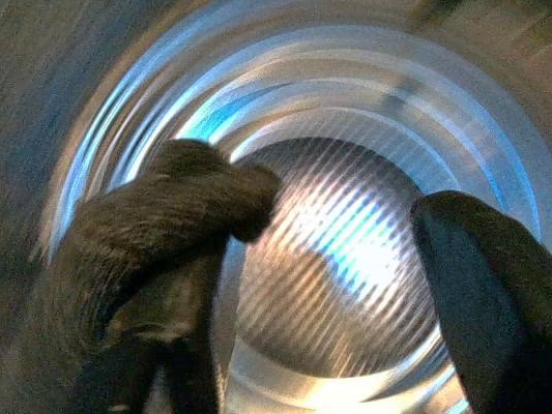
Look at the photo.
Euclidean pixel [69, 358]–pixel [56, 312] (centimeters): 0.8
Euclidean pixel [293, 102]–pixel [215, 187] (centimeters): 44.4
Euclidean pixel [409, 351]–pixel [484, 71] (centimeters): 31.5
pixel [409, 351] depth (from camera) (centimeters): 47.2
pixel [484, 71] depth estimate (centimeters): 44.5
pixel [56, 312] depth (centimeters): 6.9
